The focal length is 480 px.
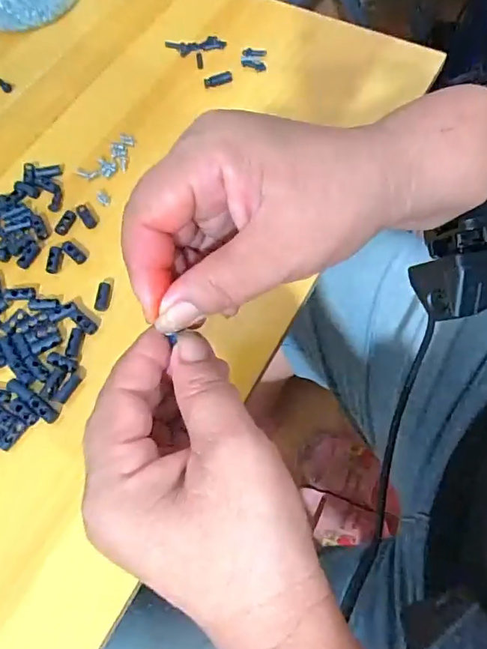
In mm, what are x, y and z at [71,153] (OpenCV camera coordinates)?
(-129, -129, 363)

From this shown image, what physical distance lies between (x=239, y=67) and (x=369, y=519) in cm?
58.0

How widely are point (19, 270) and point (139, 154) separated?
0.125m

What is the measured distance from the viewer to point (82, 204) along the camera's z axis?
34.3 centimetres

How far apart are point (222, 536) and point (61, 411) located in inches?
6.68

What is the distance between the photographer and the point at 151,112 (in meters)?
0.376

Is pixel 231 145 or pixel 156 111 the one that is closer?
pixel 231 145

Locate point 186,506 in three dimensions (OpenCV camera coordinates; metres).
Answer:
(-0.019, 0.059, 0.156)

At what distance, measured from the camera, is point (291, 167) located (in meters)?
0.168

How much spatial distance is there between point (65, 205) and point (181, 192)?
0.205 meters

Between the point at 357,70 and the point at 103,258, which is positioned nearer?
the point at 103,258

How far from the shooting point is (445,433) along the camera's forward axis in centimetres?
32.9

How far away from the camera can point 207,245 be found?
222 mm

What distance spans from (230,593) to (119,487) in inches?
1.89

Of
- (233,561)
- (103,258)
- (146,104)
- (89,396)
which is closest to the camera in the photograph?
(233,561)

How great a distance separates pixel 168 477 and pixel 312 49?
1.259ft

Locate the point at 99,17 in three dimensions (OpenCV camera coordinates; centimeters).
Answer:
(-12.2, -26.0, 40.9)

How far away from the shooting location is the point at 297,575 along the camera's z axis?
156 mm

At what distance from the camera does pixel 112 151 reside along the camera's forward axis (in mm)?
363

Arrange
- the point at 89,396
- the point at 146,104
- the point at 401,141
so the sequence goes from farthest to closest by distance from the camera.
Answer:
the point at 146,104 > the point at 89,396 > the point at 401,141

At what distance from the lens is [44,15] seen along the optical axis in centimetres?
41.6

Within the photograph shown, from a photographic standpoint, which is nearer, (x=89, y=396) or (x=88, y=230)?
(x=89, y=396)

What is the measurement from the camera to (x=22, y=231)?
1.089 ft
